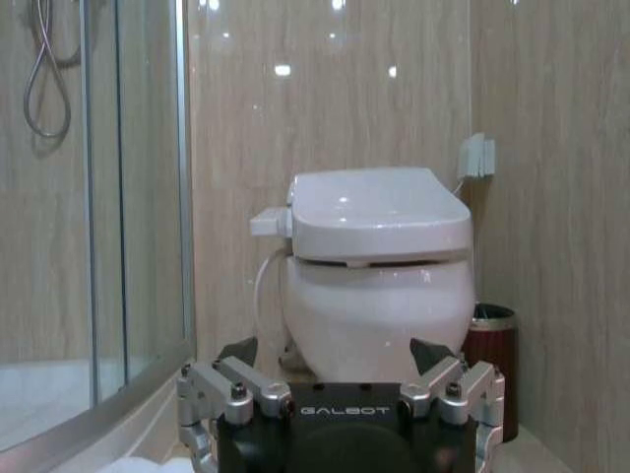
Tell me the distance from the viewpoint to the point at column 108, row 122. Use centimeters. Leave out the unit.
75.5
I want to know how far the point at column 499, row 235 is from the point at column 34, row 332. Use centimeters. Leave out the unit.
155.8
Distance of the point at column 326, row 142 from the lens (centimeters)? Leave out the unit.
115.4
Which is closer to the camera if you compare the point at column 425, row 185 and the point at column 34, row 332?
point at column 425, row 185
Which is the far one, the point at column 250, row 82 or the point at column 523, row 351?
point at column 250, row 82
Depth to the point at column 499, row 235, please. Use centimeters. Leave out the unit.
100.4
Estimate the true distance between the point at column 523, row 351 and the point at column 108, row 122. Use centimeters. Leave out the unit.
117.6
